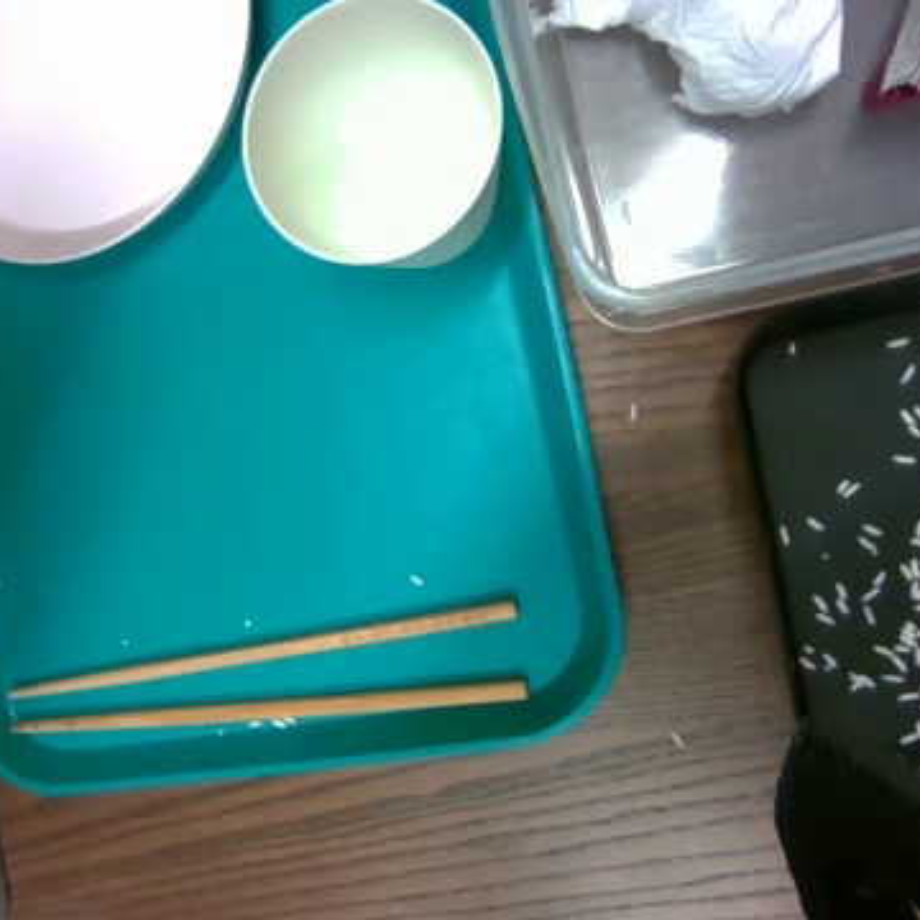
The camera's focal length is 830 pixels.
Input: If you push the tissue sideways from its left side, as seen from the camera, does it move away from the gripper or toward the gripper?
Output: away from the gripper
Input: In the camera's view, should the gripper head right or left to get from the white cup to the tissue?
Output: right
